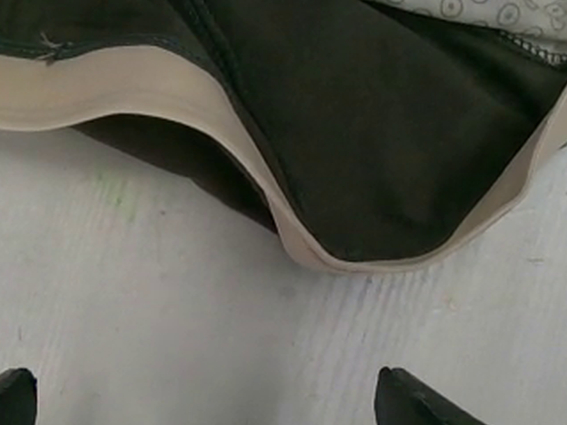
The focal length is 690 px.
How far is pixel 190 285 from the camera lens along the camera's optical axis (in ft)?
0.675

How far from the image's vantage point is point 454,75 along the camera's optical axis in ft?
0.695

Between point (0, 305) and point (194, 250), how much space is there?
0.059m

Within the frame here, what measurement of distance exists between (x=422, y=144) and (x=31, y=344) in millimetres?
132

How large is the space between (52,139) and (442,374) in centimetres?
13.8

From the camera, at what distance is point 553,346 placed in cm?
21.9

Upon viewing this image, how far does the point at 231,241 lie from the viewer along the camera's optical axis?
8.21 inches

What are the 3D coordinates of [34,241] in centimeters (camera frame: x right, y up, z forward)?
(-7.4, -0.9, 20.1)

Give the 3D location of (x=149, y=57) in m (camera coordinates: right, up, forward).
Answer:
(-0.034, 0.039, 0.176)

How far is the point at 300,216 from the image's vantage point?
0.210m

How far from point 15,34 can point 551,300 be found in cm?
18.1

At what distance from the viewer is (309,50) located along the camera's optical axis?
0.208 metres

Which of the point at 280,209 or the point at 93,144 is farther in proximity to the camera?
the point at 93,144

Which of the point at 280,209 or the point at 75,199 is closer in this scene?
the point at 280,209

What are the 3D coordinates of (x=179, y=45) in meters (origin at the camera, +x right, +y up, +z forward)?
(-0.027, 0.043, 0.182)

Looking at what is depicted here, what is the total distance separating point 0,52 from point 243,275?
9.5 centimetres

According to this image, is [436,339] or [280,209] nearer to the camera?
[280,209]

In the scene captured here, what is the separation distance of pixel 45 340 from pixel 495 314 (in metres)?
0.138

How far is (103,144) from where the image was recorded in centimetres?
20.6

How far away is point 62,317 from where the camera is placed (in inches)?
7.87

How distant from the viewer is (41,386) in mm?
197
